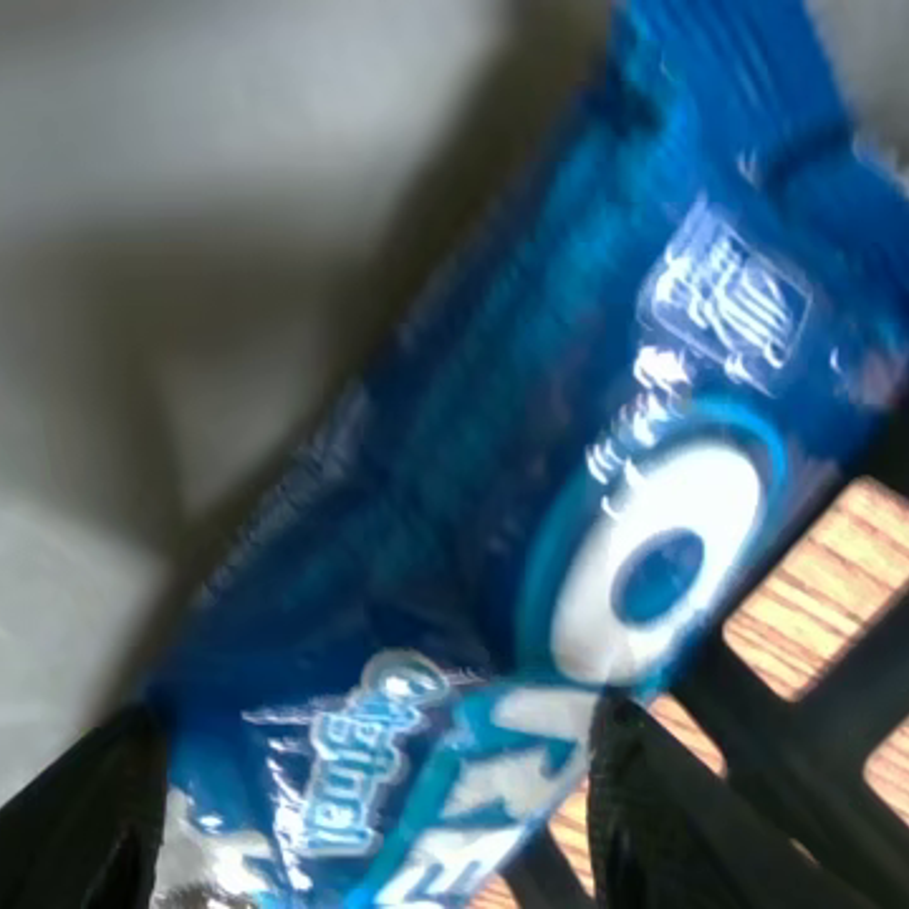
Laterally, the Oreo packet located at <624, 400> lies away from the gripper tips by 1in right.
